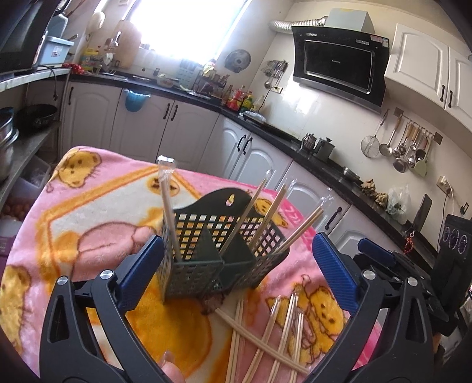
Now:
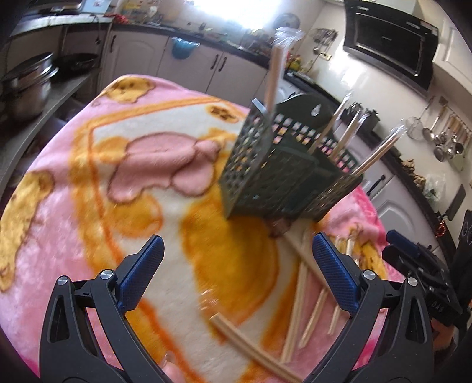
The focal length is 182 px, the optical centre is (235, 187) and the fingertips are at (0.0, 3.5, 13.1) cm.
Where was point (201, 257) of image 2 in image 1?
[146, 336]
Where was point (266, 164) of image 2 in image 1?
[176, 273]
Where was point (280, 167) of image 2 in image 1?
[190, 272]
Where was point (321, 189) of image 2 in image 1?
[243, 272]
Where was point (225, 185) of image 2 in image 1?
[158, 276]
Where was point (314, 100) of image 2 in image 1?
[226, 192]
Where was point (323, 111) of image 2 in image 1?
[238, 198]
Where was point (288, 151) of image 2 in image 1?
[191, 263]
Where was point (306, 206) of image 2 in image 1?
[235, 283]
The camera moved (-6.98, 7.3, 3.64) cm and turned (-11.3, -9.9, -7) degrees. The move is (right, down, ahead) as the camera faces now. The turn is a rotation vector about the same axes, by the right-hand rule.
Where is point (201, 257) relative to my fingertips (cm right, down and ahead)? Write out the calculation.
In image 1: (146, 336)
Lens distortion: too large to triangulate
Depth ~ 16.6 cm
Right of the camera ~ -3.3 cm
Down from the camera ~ 6.8 cm
From the fingertips = (right, down, depth) - fingertips = (-3.3, 6.8, 16.6) - (0.0, 3.5, 13.1) = (-3.3, 3.3, 3.5) cm
Between the fingers? no
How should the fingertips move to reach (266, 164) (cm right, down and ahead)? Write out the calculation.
In image 1: (176, 273)
Lens distortion: too large to triangulate
Depth ~ 16.6 cm
Right of the camera = (x - centre x) * depth / focal length = (266 - 235) * 16.6 / 182 = 2.8 cm
Down from the camera = (y - centre y) * depth / focal length = (164 - 187) * 16.6 / 182 = -2.1 cm
From the fingertips = (right, down, depth) - fingertips = (2.8, -2.1, 16.6) - (0.0, 3.5, 13.1) = (2.8, -5.6, 3.5) cm
Between the fingers? no
